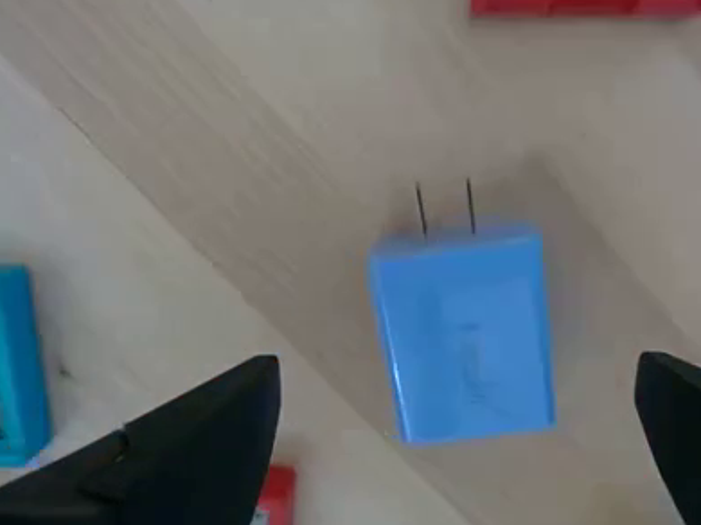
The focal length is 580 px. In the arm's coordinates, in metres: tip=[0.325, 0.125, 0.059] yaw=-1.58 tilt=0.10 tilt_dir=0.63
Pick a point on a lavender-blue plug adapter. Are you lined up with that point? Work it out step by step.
Lavender-blue plug adapter: at (462, 337)
Where the gripper would land: (462, 309)
Error right in the picture ≈ 0.000 m
Error up in the picture ≈ -0.008 m
Picture right, in the arm's axes = (cos(yaw), sin(yaw)) = (cos(-1.58), sin(-1.58)) = (-0.009, -1.000)
Picture up, in the arm's axes = (-sin(yaw), cos(yaw)) = (1.000, -0.009)
Move = error right · picture right + error up · picture up = 0.000 · (-0.009, -1.000) + (-0.008) · (1.000, -0.009) = (-0.008, 0.000) m
Target = tip + move = (0.325, 0.125) + (-0.008, 0.000) = (0.317, 0.125) m
Length of the move = √((-0.008)² + 0.000²) = 0.008 m
Lined up (within 0.02 m)? 0.008 < 0.02, so yes
